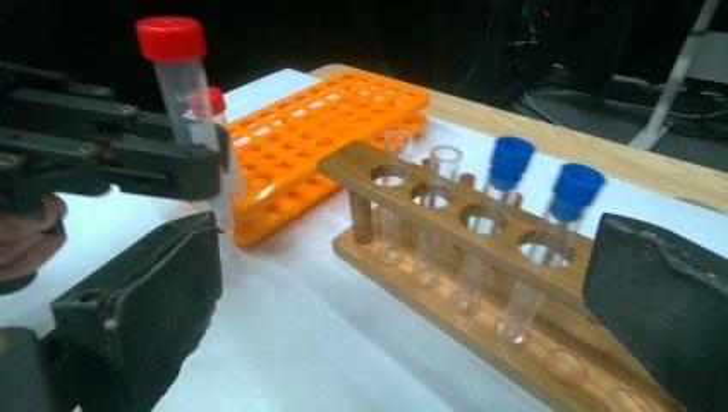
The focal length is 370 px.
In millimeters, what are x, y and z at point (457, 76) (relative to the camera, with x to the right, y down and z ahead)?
(390, -534, 1542)

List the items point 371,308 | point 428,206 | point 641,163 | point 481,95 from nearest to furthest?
point 428,206, point 371,308, point 641,163, point 481,95

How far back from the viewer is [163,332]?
67mm

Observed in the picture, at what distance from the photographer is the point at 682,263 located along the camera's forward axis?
6.4cm

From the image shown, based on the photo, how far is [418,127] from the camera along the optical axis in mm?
386

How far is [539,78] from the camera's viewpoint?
1894 mm

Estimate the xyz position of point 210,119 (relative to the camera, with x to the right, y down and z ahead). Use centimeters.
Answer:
(-6.3, -3.5, 15.2)

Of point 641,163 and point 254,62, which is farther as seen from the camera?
point 254,62

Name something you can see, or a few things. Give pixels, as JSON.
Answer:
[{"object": "wooden rack", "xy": [479, 258]}]

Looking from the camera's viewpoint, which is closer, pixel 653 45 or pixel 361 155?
pixel 361 155

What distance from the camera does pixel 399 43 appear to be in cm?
160.0

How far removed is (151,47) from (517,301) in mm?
192

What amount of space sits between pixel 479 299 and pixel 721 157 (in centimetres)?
164.0

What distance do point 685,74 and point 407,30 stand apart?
3.268 feet

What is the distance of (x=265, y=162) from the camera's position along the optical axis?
0.311 metres

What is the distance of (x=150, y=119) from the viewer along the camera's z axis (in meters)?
0.166

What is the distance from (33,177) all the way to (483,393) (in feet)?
0.728

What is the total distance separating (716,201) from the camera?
1.046 ft
